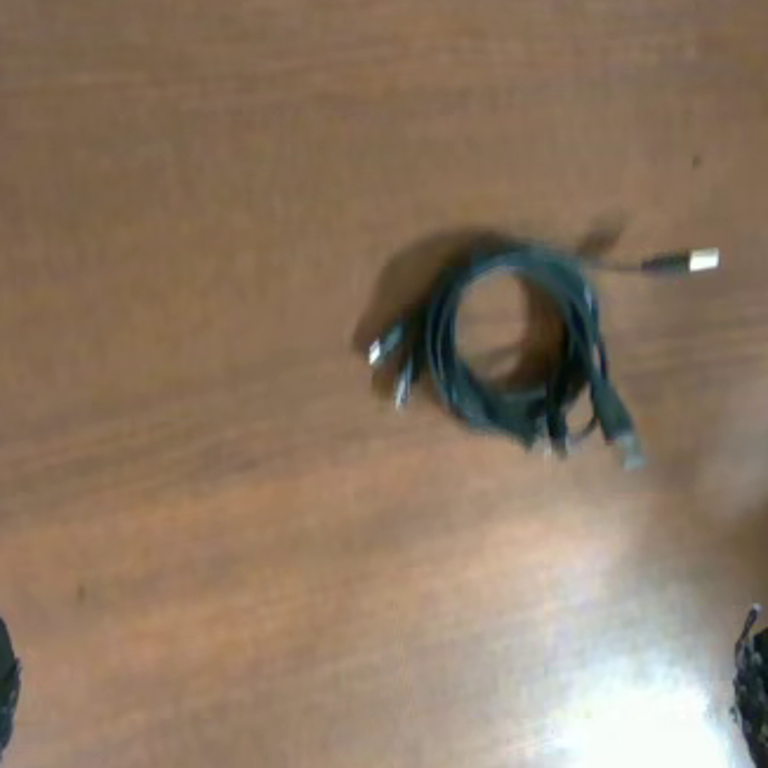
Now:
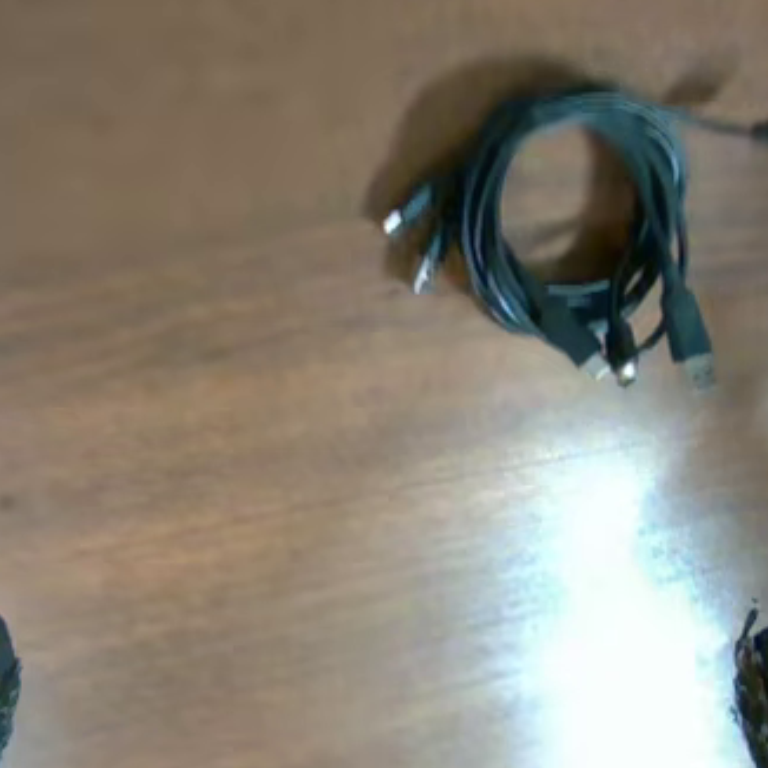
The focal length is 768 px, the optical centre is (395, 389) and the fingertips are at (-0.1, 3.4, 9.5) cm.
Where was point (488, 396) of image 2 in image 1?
[465, 488]
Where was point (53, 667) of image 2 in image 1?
[115, 740]
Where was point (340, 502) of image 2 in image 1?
[350, 583]
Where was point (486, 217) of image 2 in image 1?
[444, 341]
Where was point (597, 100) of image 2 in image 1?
[521, 255]
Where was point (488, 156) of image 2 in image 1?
[442, 296]
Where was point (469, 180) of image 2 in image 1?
[429, 314]
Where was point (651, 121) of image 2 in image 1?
[564, 266]
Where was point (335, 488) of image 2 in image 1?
[345, 571]
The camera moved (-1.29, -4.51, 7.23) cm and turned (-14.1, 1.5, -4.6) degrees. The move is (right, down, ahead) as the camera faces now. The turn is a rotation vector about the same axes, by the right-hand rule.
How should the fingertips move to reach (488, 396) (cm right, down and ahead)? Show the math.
Match in image 1: (465, 488)
Lens distortion: small
Corrected for the turn = (465, 488) rotated by (14.1, -1.5, 4.6) degrees = (444, 303)
Disparity in y = 303 - 396 = -93 px
Pixels from centre = 303 - 389 = -86 px
Depth = (focal length · move down - pixels from centre · move ahead) / disparity = (768 · (-4.51) - (-86) · 7.23) / (-93) = (-3463.68 - (-621.78)) / (-93) = -2841.9 / (-93) = 30.6 cm
Right of the camera = (x - centre x) · depth / focal length = (488 - 395) · 30.6 / 768 = 3.7 cm
Down from the camera = (y - centre y) · depth / focal length = (396 - 389) · 30.6 / 768 = 0.3 cm
From the fingertips = (right, down, depth) - fingertips = (3.7, 0.3, 30.6) - (-0.1, 3.4, 9.5) = (3.8, -3.1, 21.1) cm
Is that point where the fingertips would close? no
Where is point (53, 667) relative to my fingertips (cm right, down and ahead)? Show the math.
Match in image 1: (115, 740)
Lens distortion: small
Corrected for the turn = (115, 740) rotated by (14.1, -1.5, 4.6) degrees = (95, 511)
Disparity in y = 511 - 667 = -156 px
Pixels from centre = 511 - 389 = 122 px
Depth = (focal length · move down - pixels from centre · move ahead) / disparity = (768 · (-4.51) - 122 · 7.23) / (-156) = (-3463.68 - 882.06) / (-156) = -4345.74 / (-156) = 27.9 cm
Right of the camera ≈ -12.5 cm
Down from the camera ≈ 10.2 cm
From the fingertips = (right, down, depth) - fingertips = (-12.5, 10.2, 27.9) - (-0.1, 3.4, 9.5) = (-12.4, 6.8, 18.4) cm
Is that point where the fingertips would close? no
